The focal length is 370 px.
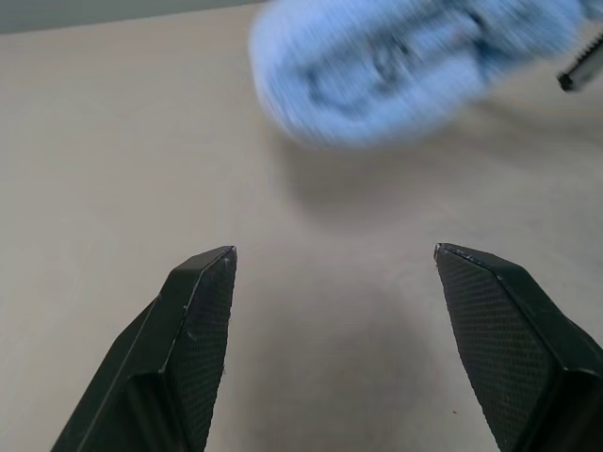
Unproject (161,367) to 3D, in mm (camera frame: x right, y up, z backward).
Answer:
(-22, -22, -58)

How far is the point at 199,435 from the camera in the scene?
69 millimetres

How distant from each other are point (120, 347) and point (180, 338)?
0.034ft

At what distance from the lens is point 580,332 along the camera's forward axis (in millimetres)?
63

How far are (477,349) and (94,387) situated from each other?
7.6 centimetres

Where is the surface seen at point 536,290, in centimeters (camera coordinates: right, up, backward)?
(4.5, -1.2, -7.1)

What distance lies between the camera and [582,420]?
0.058 m

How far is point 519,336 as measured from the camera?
6.6cm

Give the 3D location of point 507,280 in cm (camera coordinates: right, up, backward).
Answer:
(4.1, -1.1, -7.3)

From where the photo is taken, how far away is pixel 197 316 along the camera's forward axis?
7.1cm

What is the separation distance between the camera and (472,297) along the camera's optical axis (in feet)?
0.274

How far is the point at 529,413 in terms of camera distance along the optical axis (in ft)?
0.208

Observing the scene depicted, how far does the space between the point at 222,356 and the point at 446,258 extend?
6.2 centimetres

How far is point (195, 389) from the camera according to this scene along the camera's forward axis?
6.9 centimetres

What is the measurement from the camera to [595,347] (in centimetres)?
6.1

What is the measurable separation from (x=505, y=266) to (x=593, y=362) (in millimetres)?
24
